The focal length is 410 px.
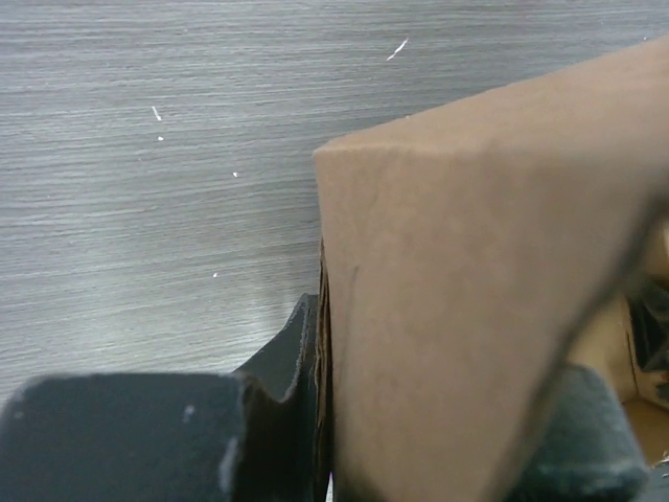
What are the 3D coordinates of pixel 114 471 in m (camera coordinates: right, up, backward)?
(-0.016, -0.016, -0.029)

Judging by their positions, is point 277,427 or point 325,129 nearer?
point 277,427

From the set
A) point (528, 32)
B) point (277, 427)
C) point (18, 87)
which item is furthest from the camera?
point (528, 32)

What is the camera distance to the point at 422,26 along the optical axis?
322 mm

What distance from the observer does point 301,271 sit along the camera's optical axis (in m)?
0.301

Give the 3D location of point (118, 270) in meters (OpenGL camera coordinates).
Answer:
(-0.147, -0.012, -0.276)

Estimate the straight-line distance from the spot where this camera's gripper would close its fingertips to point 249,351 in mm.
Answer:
163

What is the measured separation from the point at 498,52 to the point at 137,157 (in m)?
0.293

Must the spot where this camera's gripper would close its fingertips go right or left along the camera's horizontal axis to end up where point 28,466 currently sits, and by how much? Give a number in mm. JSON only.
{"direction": "left", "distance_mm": 19}

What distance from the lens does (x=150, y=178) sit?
28.1 cm

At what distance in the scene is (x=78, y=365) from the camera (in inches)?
10.64

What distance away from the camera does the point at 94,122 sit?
0.898 feet

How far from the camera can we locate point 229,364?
29.0 cm

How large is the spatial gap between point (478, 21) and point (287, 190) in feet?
0.692

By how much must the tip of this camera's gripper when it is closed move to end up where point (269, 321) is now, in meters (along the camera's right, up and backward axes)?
(-0.044, -0.031, -0.147)

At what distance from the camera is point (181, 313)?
0.284 m

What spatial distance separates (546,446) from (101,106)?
1.051 ft

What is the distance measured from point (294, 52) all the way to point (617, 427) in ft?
1.046

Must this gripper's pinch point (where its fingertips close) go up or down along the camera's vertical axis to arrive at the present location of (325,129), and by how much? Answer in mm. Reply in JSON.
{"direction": "up", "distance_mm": 110}

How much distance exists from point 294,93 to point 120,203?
0.474 feet

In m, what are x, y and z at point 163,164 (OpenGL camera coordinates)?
(-0.119, 0.061, -0.282)

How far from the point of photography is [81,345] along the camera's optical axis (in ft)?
0.888

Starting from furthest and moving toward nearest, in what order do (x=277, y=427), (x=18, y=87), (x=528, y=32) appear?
(x=528, y=32) > (x=18, y=87) > (x=277, y=427)

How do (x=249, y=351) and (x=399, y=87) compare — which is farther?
(x=399, y=87)

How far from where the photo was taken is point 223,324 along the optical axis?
290mm

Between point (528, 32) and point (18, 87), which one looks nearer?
point (18, 87)

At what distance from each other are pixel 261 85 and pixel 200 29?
0.057 m
